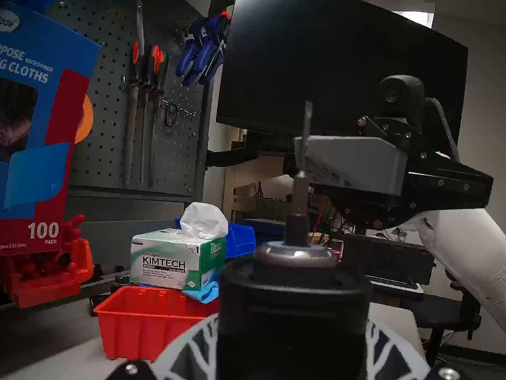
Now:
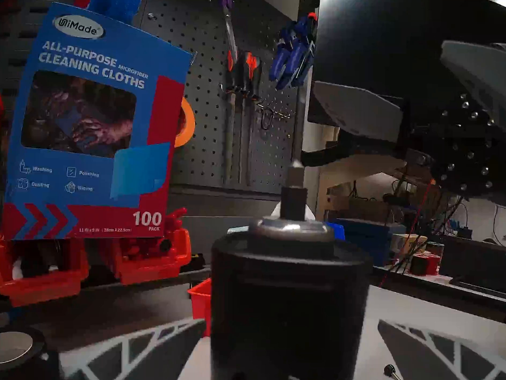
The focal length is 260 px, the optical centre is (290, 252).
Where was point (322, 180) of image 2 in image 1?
[228, 180]
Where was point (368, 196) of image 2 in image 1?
[273, 197]
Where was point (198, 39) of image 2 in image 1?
[105, 29]
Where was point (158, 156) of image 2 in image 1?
[57, 158]
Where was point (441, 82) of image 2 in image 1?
[344, 94]
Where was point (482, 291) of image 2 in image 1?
[379, 281]
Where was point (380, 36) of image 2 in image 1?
[291, 44]
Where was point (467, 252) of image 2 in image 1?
[364, 247]
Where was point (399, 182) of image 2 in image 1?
hidden
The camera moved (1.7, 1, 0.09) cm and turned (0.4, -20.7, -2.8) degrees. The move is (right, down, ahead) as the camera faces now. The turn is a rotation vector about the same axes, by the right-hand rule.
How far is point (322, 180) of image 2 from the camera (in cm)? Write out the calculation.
In image 1: (228, 180)
Lens distortion: small
With the camera's turn undone = (228, 180) rotated by (-0.4, 20.7, 2.8) degrees = (327, 183)
Shift in x = 327 - 322 = 5 px, too small to triangulate
Estimated depth ≈ 106.2 cm
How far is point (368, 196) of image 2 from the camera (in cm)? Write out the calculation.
In image 1: (273, 197)
Lens distortion: small
With the camera's turn undone = (273, 197) rotated by (-0.4, 20.7, 2.8) degrees = (372, 198)
Shift in x = 372 - 368 = 4 px, too small to triangulate
Estimated depth ≈ 142.9 cm
